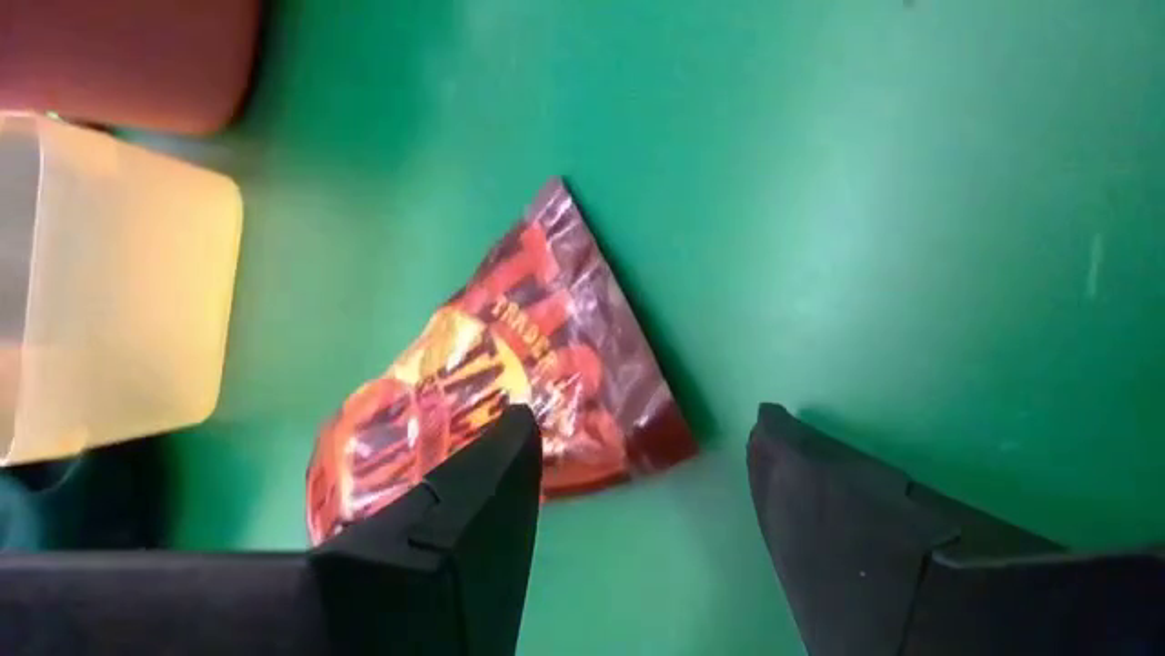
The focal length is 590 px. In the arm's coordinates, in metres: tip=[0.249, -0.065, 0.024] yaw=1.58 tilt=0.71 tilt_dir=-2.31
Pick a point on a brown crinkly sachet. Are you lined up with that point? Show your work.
Brown crinkly sachet: pixel (532, 339)
Spot straight below the gripper: (683, 431)
Error right in the picture: about -0.036 m
Error up in the picture: about 0.021 m
Picture right, in the arm's axes = (cos(yaw), sin(yaw)) = (cos(1.58), sin(1.58)) = (-0.009, 1.000)
Picture up, in the arm's axes = (-sin(yaw), cos(yaw)) = (-1.000, -0.009)
Move = error right * picture right + error up * picture up = -0.036 * (-0.009, 1.000) + 0.021 * (-1.000, -0.009) = (-0.021, -0.036) m
Goal = tip + move = (0.249, -0.065) + (-0.021, -0.036) = (0.228, -0.101) m
Length of the move = sqrt((-0.021)^2 + (-0.036)^2) = 0.042 m
Lined up (within 0.02 m)? 0.042 >= 0.02, so no
